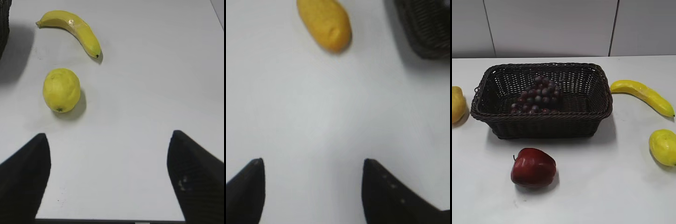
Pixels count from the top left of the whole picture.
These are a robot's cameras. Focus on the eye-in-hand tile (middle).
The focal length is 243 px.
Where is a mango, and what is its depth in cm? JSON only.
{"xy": [325, 24], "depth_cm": 33.4}
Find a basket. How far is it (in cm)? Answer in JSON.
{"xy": [426, 34], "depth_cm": 30.3}
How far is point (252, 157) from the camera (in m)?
0.374
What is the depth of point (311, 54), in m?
0.377
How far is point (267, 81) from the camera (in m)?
0.383
